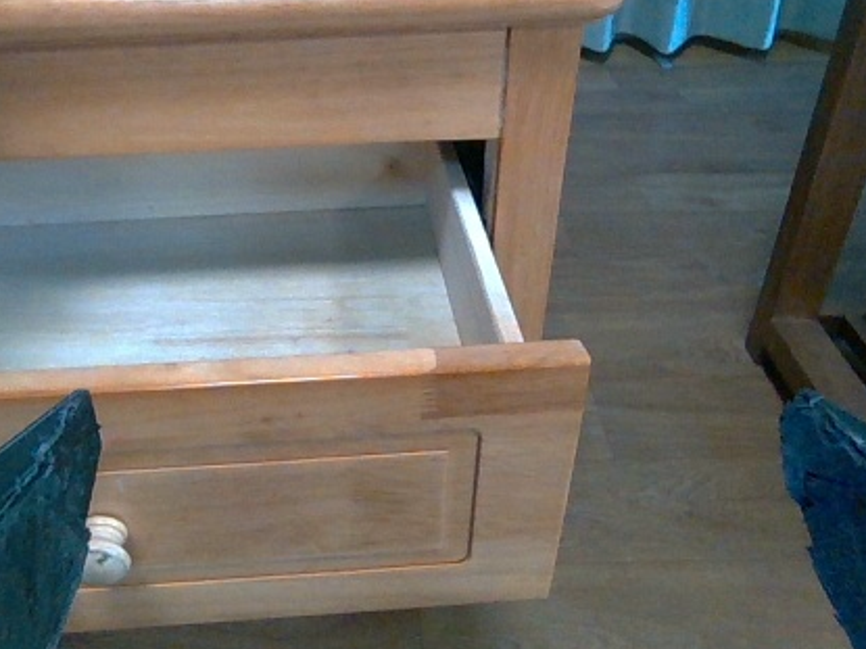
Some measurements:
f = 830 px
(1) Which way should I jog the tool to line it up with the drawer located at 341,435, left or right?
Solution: left
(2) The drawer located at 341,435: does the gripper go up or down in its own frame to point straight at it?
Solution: down
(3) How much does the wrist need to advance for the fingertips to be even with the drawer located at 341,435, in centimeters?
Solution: 15.2
